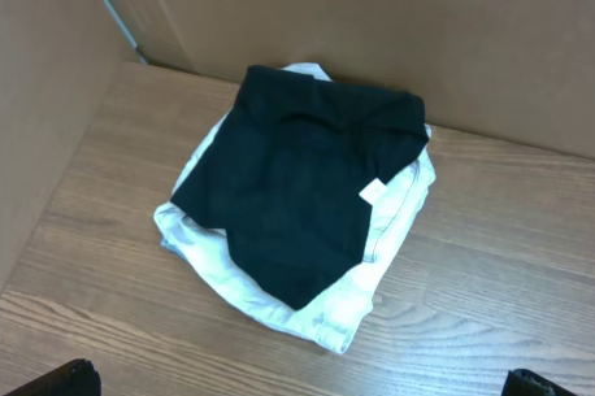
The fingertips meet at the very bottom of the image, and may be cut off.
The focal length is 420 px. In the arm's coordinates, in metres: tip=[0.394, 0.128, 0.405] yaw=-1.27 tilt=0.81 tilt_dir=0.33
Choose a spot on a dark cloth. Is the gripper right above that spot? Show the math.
Dark cloth: pixel (317, 136)
Spot straight below the gripper: (312, 390)
Error right in the picture ≈ 0.005 m
Error up in the picture ≈ 0.271 m
Picture right, in the arm's axes = (cos(yaw), sin(yaw)) = (cos(-1.27), sin(-1.27)) = (0.296, -0.955)
Picture up, in the arm's axes = (-sin(yaw), cos(yaw)) = (0.955, 0.296)
Move = error right × picture right + error up × picture up = 0.005 × (0.296, -0.955) + 0.271 × (0.955, 0.296) = (0.260, 0.075) m
Target = tip + move = (0.394, 0.128) + (0.260, 0.075) = (0.654, 0.203) m
Length of the move = √(0.260² + 0.075²) = 0.271 m
Lined up (within 0.02 m)? 0.271 ≥ 0.02, so no
